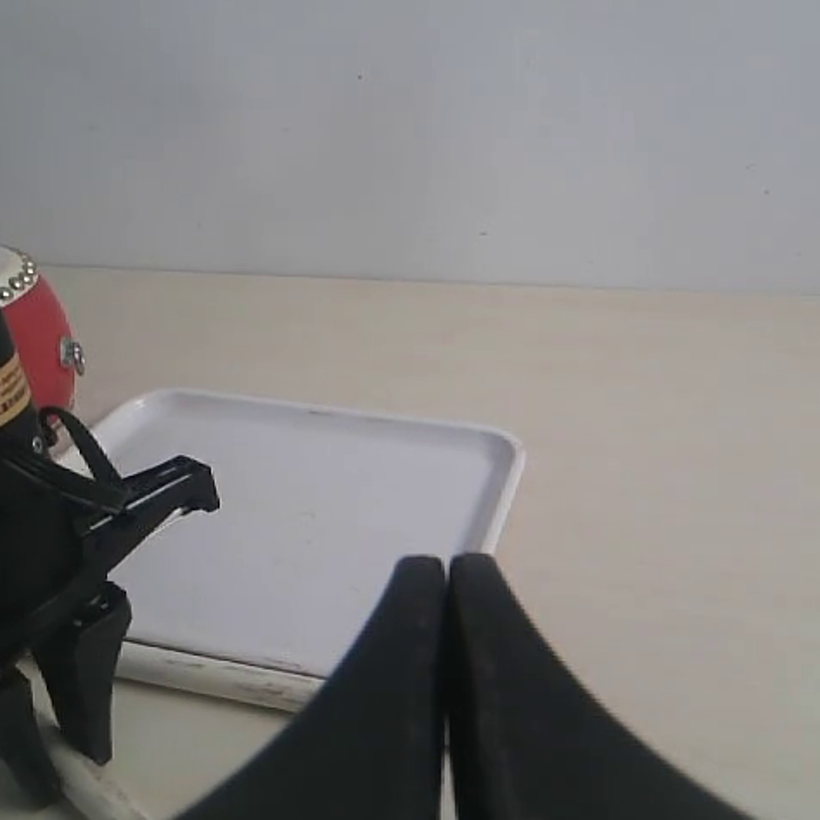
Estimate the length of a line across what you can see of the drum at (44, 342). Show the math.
Physical size ≈ 9.8 cm
Endpoints: (7, 248), (70, 406)
Size in pixels = √((70 − 7)² + (406 − 248)²) = 170 px
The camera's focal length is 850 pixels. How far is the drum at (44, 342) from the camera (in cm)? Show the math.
Depth = focal length × physical size / size in pixels = 850 × 9.8 / 170 = 49.0 cm
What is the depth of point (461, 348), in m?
0.595
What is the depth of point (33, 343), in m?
0.477
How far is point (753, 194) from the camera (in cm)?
61.2
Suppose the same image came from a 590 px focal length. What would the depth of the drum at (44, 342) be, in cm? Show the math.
Depth = focal length × physical size / size in pixels = 590 × 9.8 / 170 = 34.0 cm
